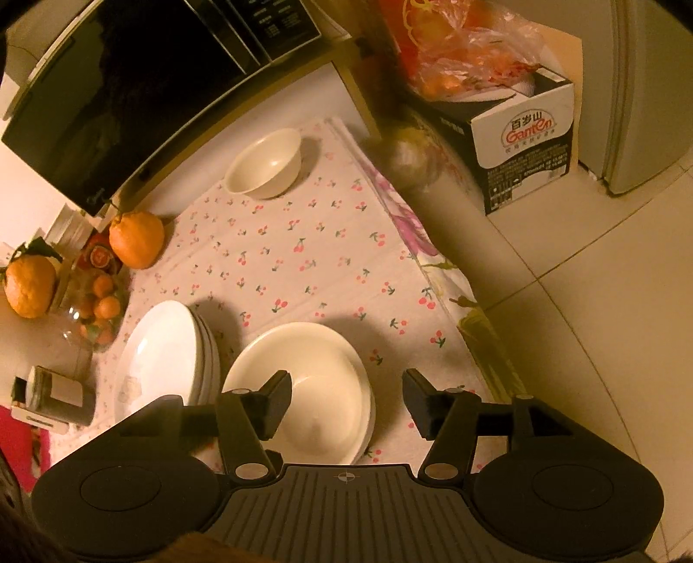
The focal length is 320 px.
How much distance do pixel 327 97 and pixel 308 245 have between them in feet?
0.95

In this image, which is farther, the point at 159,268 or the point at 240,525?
the point at 159,268

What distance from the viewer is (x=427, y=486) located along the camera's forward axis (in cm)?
5.4

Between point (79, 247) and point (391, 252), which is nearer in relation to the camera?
point (391, 252)

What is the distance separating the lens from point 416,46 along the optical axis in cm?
44.9

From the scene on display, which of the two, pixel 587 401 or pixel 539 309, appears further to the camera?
pixel 539 309

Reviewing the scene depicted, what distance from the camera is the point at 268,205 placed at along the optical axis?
38.3 cm

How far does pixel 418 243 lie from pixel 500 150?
0.35 metres

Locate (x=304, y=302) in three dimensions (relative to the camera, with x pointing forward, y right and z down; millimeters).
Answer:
(290, -39, 3)

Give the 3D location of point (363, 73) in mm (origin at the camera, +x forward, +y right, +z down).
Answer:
(621, 37, -526)

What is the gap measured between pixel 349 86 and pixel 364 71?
26.8cm

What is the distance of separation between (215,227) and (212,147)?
147 mm

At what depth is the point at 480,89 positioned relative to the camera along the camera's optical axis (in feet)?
1.37

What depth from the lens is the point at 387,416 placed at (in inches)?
8.49

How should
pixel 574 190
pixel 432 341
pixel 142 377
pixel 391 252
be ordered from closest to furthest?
pixel 432 341, pixel 391 252, pixel 142 377, pixel 574 190

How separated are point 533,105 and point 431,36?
211 mm

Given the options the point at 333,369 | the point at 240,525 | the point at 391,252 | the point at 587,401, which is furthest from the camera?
the point at 587,401

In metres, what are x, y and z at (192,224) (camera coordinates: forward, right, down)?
(0.447, -0.236, -0.115)

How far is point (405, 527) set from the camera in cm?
4.3

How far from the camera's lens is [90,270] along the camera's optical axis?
0.41m

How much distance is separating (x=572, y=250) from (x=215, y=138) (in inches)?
25.63

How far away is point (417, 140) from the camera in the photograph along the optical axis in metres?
0.62

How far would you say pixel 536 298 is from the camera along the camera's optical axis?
1.632 ft
